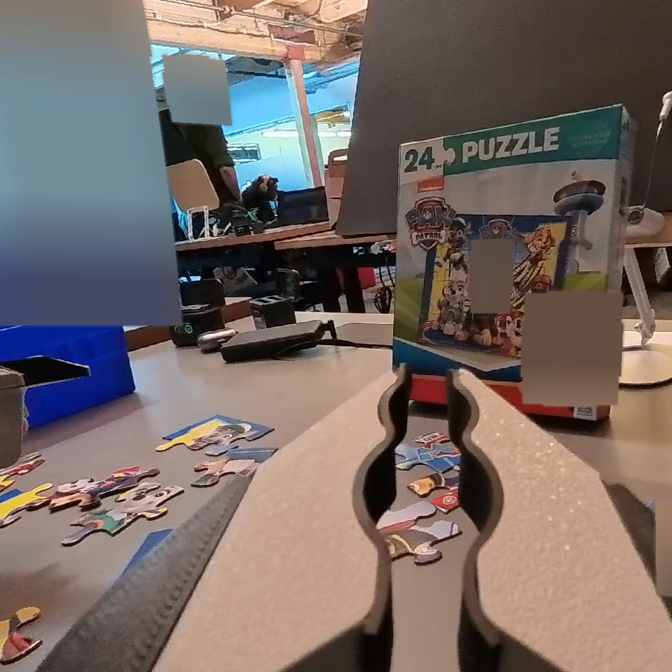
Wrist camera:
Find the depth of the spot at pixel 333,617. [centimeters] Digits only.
6.8
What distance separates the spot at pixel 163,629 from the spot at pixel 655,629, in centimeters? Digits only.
6.1
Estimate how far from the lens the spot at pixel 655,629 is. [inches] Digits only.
2.3
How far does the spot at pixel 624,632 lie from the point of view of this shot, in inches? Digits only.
2.3
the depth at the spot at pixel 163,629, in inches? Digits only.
2.7
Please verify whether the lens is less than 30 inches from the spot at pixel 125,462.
Yes.
